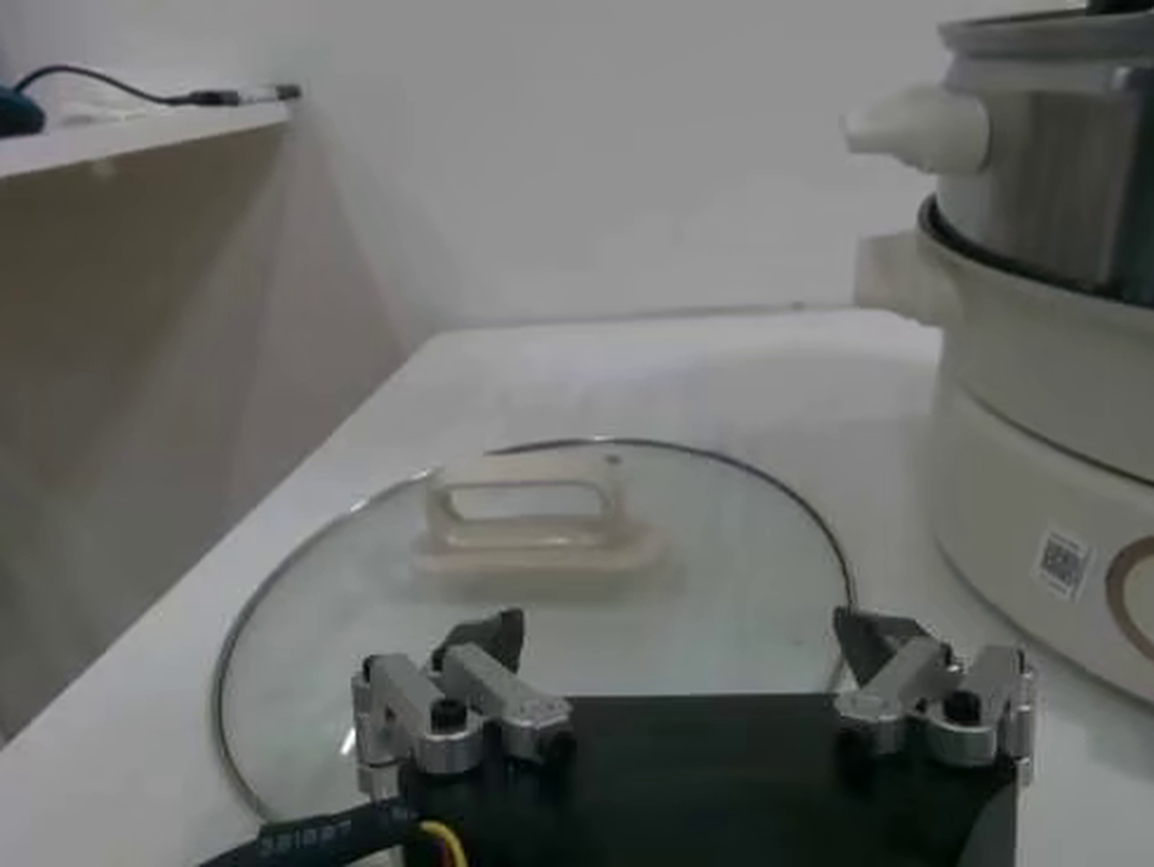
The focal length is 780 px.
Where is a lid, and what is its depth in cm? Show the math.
Position in the image: (677, 585)
Edge pixels: (215, 681), (826, 529)
Apparent size = sqrt((826 - 215)**2 + (681 - 529)**2) = 630 px
Real size ~ 28.5 cm
Depth = focal length * real size / apparent size = 780 * 28.5 / 630 = 35.3 cm
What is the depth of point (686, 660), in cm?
31.3
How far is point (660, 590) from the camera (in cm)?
35.3
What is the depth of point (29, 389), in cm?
81.8
